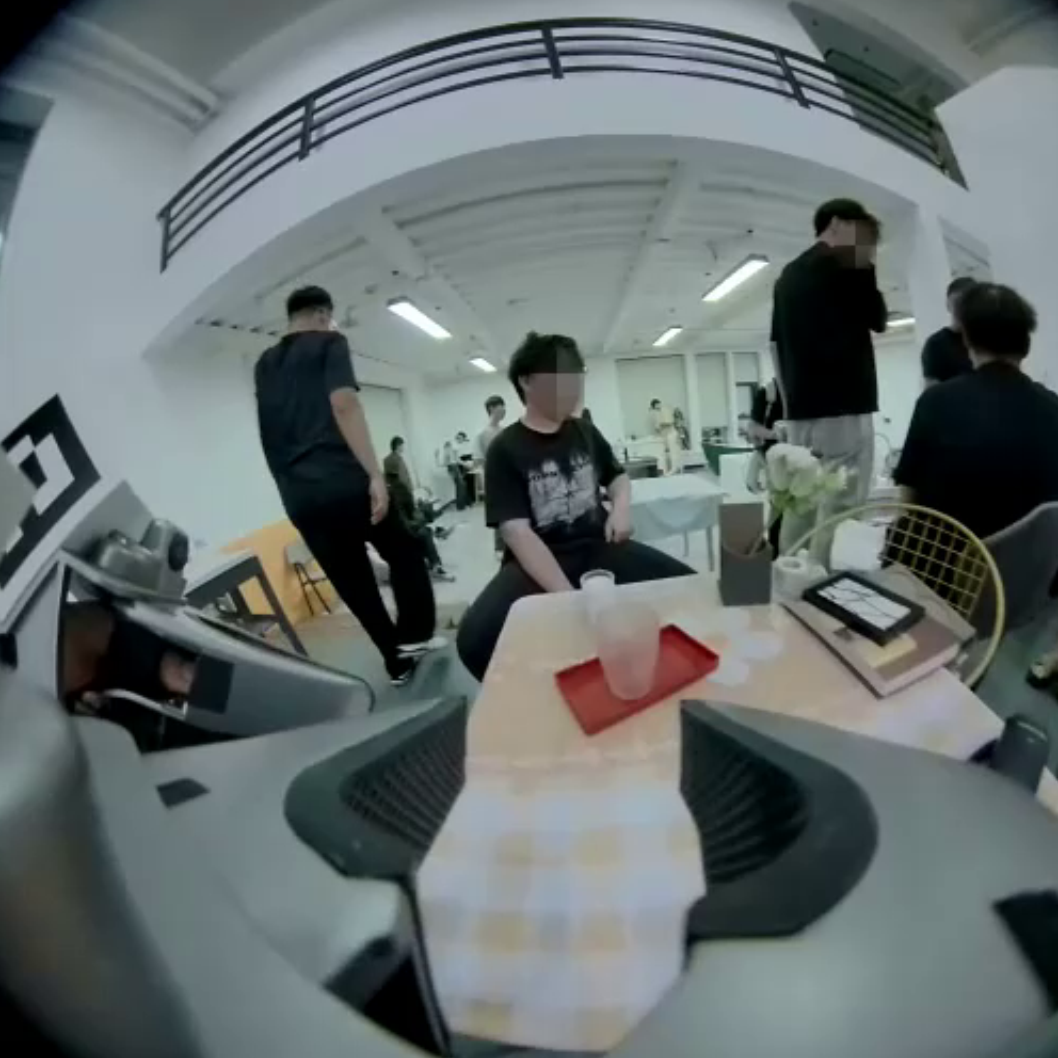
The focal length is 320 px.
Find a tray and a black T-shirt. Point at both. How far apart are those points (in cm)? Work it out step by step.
Tray: pixel (685, 660), depth ≈ 40.6 cm
Black T-shirt: pixel (549, 481), depth ≈ 95.9 cm
Difference across the image ≈ 40.0 cm
Depth difference = 95.9 − 40.6 = 55.3 cm
Total distance = √(difference across the image² + depth difference²) = √(40.0² + 55.3²) = 68.3 cm
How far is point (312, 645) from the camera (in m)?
1.886
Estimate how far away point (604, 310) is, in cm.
353.3
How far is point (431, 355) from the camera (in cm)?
409.8
